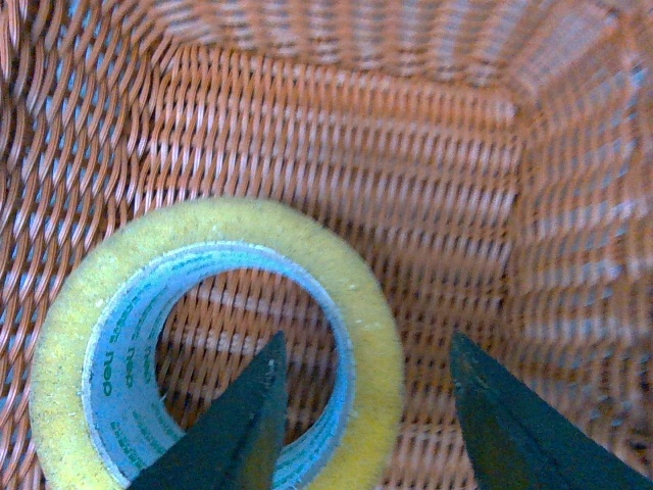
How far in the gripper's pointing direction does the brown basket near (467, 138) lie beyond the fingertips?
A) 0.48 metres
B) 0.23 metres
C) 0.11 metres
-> C
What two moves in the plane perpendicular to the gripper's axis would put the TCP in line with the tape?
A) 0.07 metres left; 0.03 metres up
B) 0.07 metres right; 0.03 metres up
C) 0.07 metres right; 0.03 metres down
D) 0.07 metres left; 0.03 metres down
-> D
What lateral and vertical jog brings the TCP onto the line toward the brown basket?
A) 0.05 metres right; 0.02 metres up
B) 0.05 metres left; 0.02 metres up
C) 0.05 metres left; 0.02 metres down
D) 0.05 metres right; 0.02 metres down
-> A
